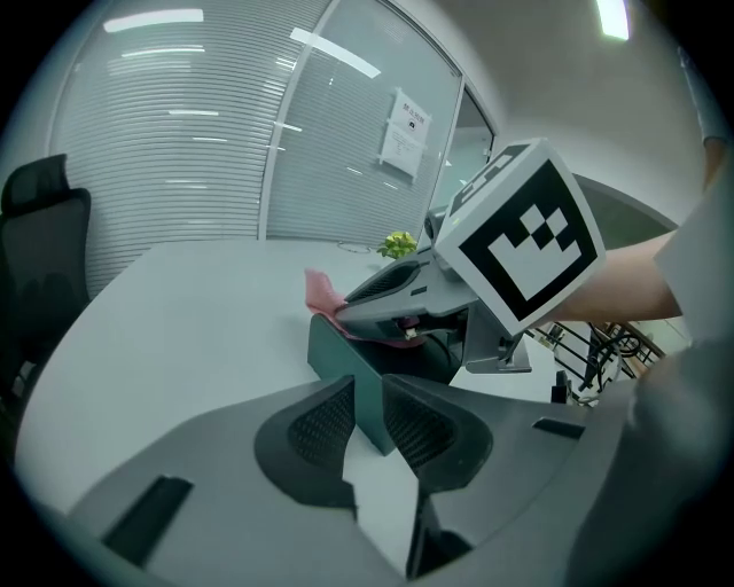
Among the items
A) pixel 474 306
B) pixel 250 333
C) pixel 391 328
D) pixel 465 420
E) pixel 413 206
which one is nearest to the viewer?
pixel 465 420

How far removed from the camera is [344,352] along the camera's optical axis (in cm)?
14.2

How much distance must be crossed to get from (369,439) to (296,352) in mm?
137

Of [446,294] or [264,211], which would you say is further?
[264,211]

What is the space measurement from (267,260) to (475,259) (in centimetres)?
52.2

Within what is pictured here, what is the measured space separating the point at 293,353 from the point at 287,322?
0.066m

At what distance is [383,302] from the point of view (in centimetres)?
13.6

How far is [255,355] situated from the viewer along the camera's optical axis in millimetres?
187

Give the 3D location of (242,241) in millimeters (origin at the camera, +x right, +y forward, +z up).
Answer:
(-494, 582, 200)

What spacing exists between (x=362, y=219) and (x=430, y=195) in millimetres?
607

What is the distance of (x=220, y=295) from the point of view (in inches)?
10.57

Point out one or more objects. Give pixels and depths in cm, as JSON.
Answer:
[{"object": "dark green box", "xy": [345, 350], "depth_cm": 14.3}]

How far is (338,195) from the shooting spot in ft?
2.549

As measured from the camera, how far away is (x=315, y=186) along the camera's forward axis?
696 mm

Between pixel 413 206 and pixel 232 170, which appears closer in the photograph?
pixel 232 170

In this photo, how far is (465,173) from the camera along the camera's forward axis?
138.9 centimetres

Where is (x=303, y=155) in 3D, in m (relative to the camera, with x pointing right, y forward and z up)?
(-0.274, 0.596, 0.580)

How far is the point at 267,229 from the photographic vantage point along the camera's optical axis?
2.192 feet
